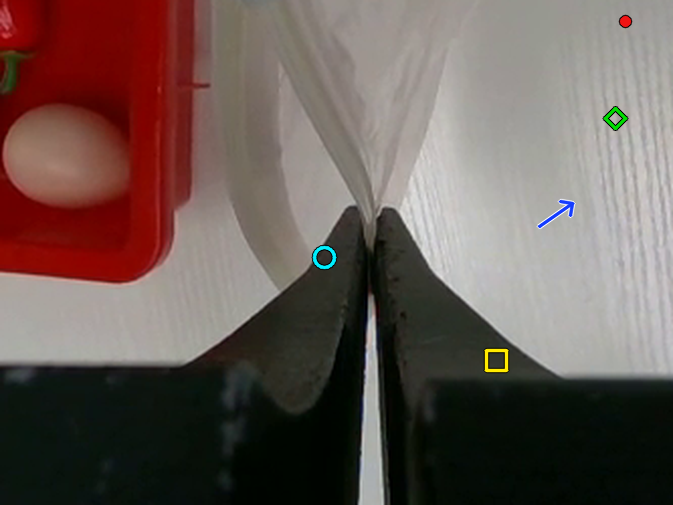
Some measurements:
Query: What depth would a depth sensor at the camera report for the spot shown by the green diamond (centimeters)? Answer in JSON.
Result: {"estimate_cm": 33.3}
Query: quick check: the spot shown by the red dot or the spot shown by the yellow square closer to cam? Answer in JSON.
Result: {"estimate": "spot shown by the yellow square"}
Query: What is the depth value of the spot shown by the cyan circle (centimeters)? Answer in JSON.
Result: {"estimate_cm": 12.4}
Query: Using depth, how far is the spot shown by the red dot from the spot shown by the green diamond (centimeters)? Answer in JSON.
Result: {"estimate_cm": 4.2}
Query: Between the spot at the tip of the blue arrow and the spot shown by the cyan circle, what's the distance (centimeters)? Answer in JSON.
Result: {"estimate_cm": 24.7}
